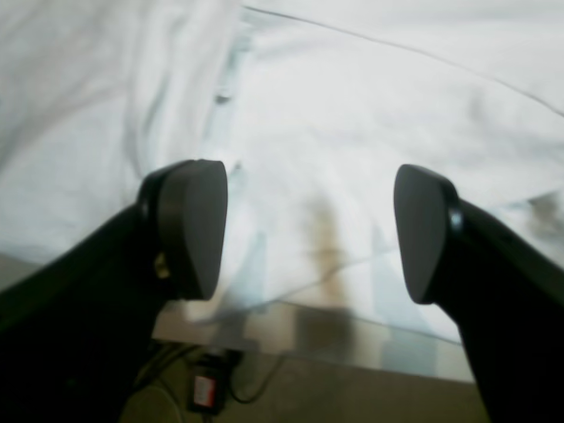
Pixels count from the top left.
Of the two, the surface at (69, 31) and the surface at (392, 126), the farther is the surface at (69, 31).
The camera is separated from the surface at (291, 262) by 20.4 centimeters.
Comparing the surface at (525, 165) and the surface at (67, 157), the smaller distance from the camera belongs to the surface at (525, 165).
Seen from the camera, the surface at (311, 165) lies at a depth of 20.4 centimeters.
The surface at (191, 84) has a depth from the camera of 22.0 centimeters.
